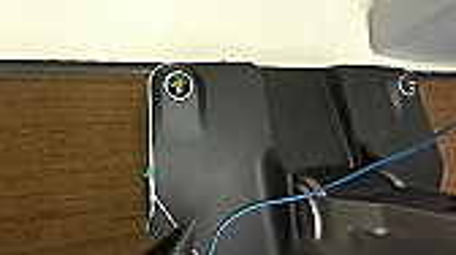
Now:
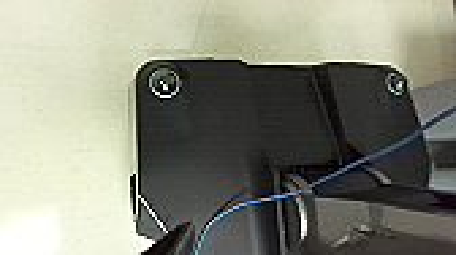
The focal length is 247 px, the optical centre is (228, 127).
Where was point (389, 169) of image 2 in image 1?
[402, 172]
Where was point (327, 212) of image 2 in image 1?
[341, 214]
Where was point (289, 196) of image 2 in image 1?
[302, 199]
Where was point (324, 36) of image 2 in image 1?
[333, 37]
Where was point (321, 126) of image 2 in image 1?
[332, 127]
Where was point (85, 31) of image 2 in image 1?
[97, 34]
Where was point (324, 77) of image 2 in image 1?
[335, 79]
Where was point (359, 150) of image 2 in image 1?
[372, 152]
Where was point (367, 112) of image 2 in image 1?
[379, 113]
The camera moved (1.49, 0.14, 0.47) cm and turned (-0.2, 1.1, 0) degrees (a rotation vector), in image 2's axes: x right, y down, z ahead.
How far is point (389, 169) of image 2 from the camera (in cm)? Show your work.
In image 1: (402, 172)
Lens distortion: small
Without the rotation = (402, 172) rotated by (0.2, -1.1, 0) degrees = (395, 171)
Parallax in x = 395 - 389 = 6 px, too small to triangulate
Estimated depth ≈ 53.9 cm
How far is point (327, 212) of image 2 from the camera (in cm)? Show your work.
In image 1: (341, 214)
Lens distortion: small
Without the rotation = (341, 214) rotated by (0.2, -1.1, 0) degrees = (335, 212)
Parallax in x = 335 - 327 = 8 px, too small to triangulate
Estimated depth ≈ 34.1 cm
